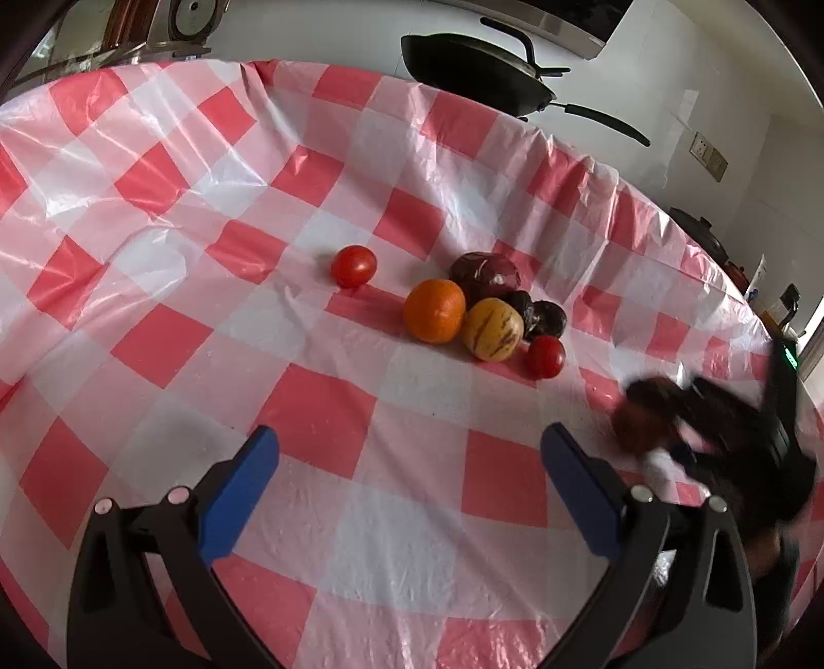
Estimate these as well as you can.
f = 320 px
- If you slide a card upward over the picture from the bottom, which of the large red tomato seen at [356, 263] or the black wok seen at [462, 77] disappears sooner?
- The large red tomato.
- Starting a slow downward pan at the top of the picture, which would a viewer see before the other: the large red tomato seen at [356, 263] or the black wok seen at [462, 77]?
- The black wok.
- If the arm is centered on the yellow fruit seen at [493, 326] and needs to be centered on the large red tomato seen at [356, 263], does it move left or right in the camera view?
- Left.
- Rebuilding this photo as paper cutout layers, should the black wok seen at [462, 77] be placed behind the yellow fruit seen at [493, 326]?
- Yes.
